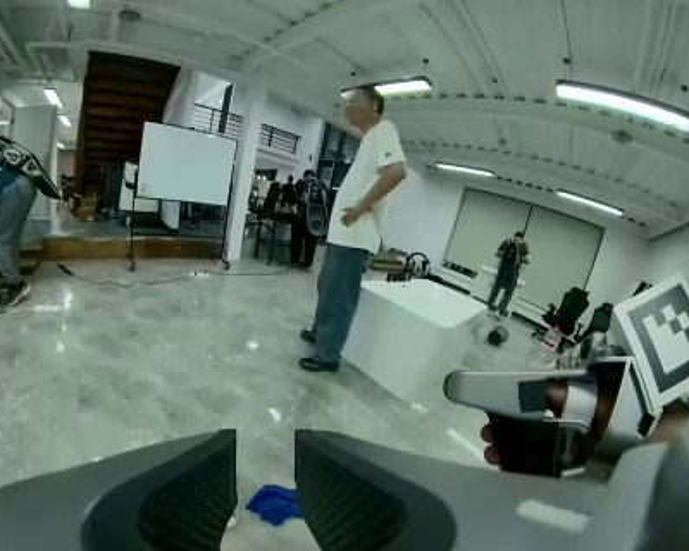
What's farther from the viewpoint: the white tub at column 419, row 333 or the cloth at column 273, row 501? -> The white tub.
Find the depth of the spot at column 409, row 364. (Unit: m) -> Approx. 1.600 m.
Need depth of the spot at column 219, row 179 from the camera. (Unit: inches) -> Approx. 115.6 in.
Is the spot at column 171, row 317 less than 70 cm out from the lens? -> No.
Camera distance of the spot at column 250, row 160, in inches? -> Approx. 135.3 in.
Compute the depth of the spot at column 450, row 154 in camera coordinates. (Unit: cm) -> Approx. 519.9 cm.
